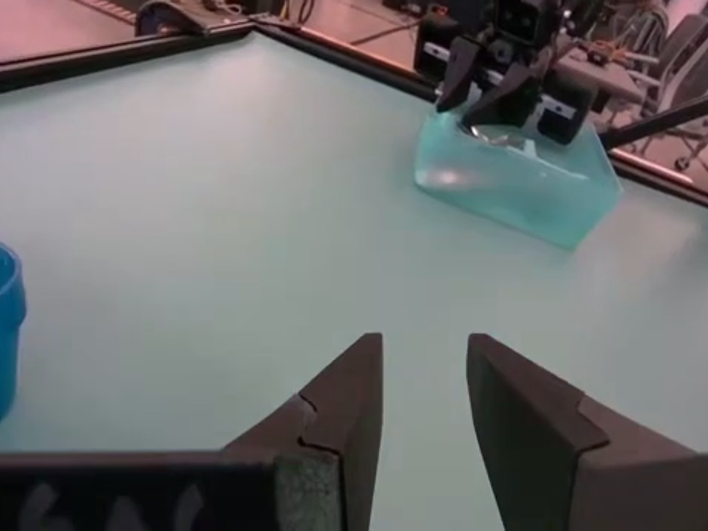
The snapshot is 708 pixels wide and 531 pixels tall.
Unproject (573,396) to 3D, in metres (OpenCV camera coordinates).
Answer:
(0.034, 0.020, 0.072)

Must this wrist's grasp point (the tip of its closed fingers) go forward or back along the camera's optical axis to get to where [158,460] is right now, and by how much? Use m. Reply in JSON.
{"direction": "back", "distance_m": 0.072}

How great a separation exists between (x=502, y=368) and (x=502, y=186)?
36.7cm

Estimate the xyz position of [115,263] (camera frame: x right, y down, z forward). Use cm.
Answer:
(-13.3, -0.1, 27.6)

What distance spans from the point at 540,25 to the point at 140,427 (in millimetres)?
434

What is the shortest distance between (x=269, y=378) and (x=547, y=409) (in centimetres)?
18.8

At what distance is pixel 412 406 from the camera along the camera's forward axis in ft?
0.806

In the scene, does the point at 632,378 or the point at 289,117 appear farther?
the point at 289,117

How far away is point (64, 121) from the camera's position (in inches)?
15.07

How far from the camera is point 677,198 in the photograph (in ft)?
2.090

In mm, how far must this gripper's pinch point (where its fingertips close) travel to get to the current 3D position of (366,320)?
181

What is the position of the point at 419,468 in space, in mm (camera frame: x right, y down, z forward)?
(31, 94, 218)

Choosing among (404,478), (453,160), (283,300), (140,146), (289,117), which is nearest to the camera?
(404,478)

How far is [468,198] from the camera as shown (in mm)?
439

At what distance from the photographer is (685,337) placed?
0.361 meters

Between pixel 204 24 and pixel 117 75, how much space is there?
0.172 meters

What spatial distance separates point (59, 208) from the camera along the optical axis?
30.2cm

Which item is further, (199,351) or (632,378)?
(632,378)

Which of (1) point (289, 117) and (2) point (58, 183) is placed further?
(1) point (289, 117)

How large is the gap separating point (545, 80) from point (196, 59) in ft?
1.266

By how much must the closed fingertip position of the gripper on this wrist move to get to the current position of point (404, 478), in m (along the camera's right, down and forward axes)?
(0.006, 0.076, 0.103)

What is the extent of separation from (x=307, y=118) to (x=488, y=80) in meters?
0.189

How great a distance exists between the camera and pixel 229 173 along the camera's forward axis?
38.4cm

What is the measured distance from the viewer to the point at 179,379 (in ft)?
0.741

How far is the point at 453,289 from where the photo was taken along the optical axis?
33.5 centimetres

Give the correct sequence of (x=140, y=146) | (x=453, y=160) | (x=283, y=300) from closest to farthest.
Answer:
(x=283, y=300) < (x=140, y=146) < (x=453, y=160)

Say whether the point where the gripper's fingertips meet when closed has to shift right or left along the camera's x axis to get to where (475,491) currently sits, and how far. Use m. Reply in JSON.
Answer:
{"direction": "right", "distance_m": 0.039}
